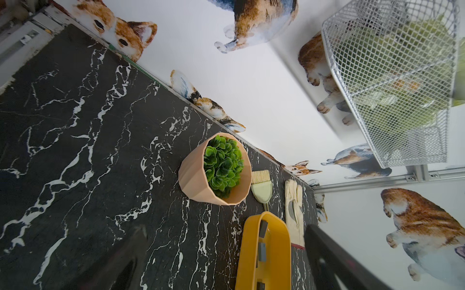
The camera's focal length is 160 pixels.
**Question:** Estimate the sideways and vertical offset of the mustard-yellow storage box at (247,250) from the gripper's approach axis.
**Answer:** 50 millimeters right and 321 millimeters down

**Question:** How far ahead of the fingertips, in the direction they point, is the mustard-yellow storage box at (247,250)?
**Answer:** approximately 183 millimeters

